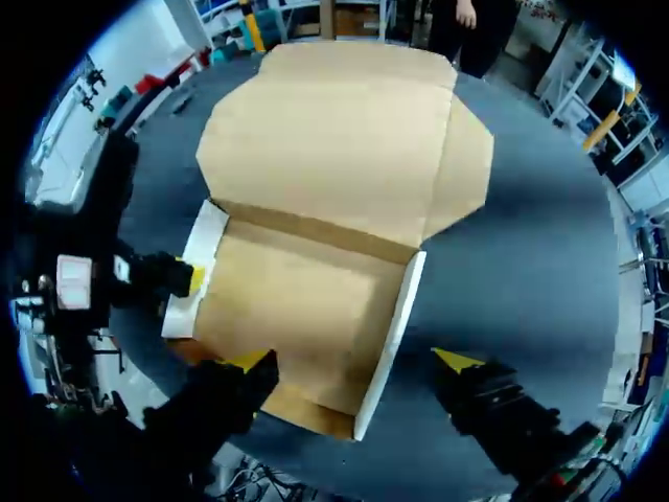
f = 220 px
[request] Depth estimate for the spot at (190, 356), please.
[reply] about 152 mm
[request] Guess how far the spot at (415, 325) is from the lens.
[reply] about 175 mm
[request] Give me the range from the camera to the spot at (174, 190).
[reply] about 225 mm
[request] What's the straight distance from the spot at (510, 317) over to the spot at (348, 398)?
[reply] about 172 mm
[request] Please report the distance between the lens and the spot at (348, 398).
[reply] about 162 mm
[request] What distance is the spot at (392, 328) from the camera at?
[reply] about 157 mm
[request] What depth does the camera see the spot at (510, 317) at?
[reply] about 171 mm
